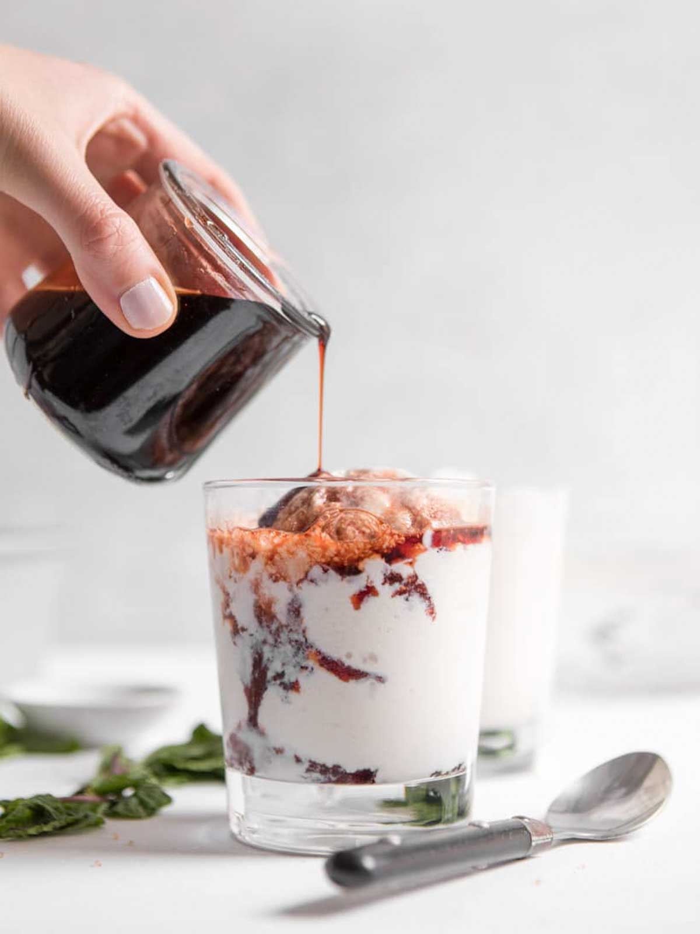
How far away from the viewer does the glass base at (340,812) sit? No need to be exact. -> 18 inches
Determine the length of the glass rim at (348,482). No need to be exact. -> 3 inches
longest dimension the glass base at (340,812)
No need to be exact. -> 3 inches
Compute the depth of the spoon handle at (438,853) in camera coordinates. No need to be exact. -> 16 inches
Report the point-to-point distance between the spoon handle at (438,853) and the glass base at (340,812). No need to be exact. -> 2 inches
